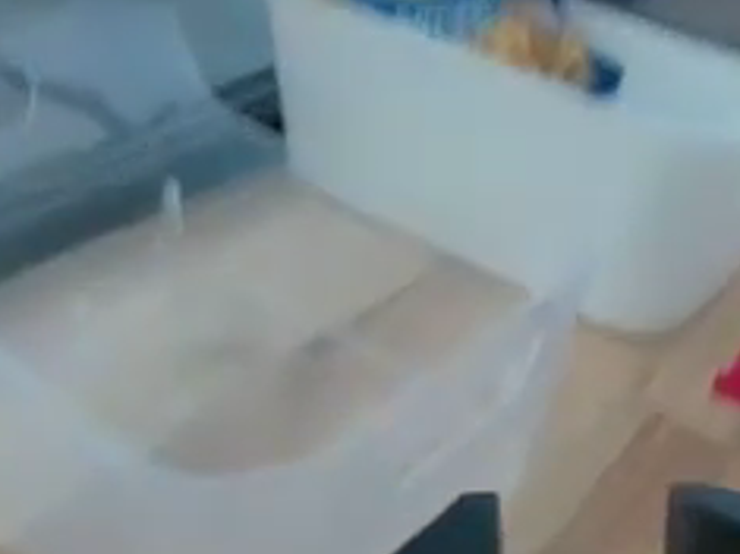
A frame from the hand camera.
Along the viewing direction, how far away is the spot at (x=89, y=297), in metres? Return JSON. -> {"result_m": 0.359}
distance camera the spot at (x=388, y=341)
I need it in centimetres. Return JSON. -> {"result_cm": 34.2}
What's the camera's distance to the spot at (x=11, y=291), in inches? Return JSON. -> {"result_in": 14.0}
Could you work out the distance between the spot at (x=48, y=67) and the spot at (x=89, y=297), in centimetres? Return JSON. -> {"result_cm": 7.6}
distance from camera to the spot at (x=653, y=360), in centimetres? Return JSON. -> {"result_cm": 33.8}
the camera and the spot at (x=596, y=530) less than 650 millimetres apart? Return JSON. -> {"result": true}
